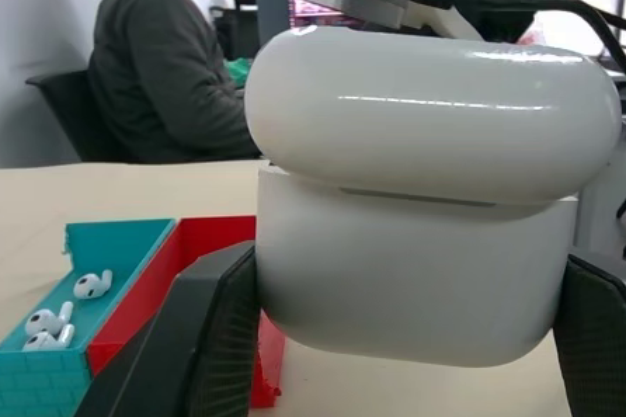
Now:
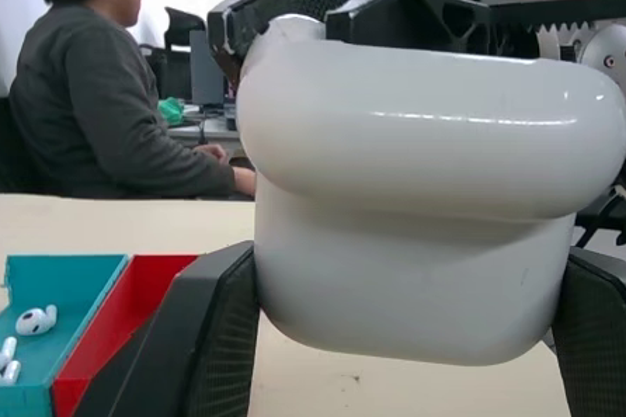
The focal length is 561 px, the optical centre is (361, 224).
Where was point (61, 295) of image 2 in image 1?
[117, 259]
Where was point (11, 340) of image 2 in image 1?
[68, 304]
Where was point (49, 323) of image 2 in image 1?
[105, 287]
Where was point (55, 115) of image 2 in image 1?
[126, 85]
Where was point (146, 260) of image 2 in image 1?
[193, 223]
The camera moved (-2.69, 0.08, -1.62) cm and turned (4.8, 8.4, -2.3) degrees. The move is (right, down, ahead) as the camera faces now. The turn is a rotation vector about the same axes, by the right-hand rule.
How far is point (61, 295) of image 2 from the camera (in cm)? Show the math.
In image 1: (117, 259)
Lens distortion: small
With the camera's turn undone = (117, 259) rotated by (-4.8, -8.4, 2.3) degrees = (7, 299)
Shift in x = 7 − 61 = -54 px
Pixels from centre = 7 − 361 = -354 px
Depth = (focal length × move right − pixels from centre × move ahead) / shift = (561 × (-2.69) − (-354) × (-1.62)) / (-54) = (-1509.09 − 573.48) / (-54) = -2082.57 / (-54) = 38.6 cm
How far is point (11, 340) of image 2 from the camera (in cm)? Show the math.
In image 1: (68, 304)
Lens distortion: small
With the camera's turn undone = (68, 304) rotated by (-4.8, -8.4, 2.3) degrees = (-57, 348)
Shift in x = -57 − 11 = -68 px
Pixels from centre = -57 − 361 = -418 px
Depth = (focal length × move right − pixels from centre × move ahead) / shift = (561 × (-2.69) − (-418) × (-1.62)) / (-68) = (-1509.09 − 677.16) / (-68) = -2186.25 / (-68) = 32.2 cm
